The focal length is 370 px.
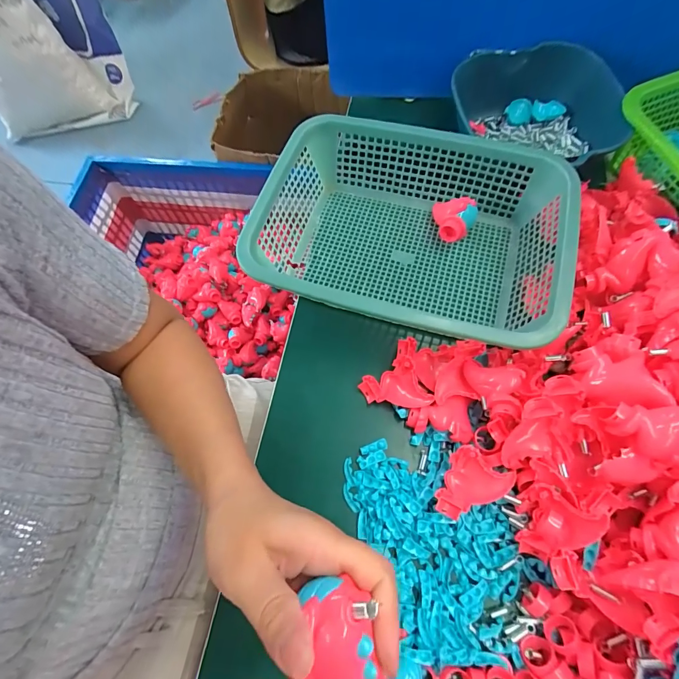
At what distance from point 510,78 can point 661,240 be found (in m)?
0.34

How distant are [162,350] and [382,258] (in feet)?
1.00

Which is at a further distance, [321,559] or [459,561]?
[459,561]

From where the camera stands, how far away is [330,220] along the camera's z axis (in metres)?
0.54

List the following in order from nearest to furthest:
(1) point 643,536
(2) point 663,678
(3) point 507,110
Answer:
(2) point 663,678, (1) point 643,536, (3) point 507,110

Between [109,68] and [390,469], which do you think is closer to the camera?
[390,469]

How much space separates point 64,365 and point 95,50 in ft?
6.57

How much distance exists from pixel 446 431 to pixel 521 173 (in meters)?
0.34

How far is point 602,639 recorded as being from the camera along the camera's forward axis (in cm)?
30.2

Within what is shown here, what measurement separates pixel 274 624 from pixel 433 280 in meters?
0.41

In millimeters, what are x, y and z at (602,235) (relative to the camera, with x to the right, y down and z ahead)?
(300, -119, 419)

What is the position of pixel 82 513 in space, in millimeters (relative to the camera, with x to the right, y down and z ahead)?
(-183, 124, 261)

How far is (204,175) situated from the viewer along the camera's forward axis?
1022mm

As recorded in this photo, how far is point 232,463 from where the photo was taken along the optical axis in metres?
0.25

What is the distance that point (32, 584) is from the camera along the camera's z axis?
0.743ft

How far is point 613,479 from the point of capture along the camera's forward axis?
0.989 ft

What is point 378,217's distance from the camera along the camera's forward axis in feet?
1.75

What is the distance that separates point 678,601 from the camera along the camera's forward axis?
0.27 meters

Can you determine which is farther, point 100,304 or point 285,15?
point 285,15

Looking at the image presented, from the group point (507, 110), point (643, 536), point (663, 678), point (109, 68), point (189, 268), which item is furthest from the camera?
point (109, 68)

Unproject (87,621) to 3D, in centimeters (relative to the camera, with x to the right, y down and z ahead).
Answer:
(-19.6, 21.9, 28.5)

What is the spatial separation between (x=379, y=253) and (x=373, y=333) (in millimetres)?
123

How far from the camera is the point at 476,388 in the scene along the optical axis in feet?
1.23
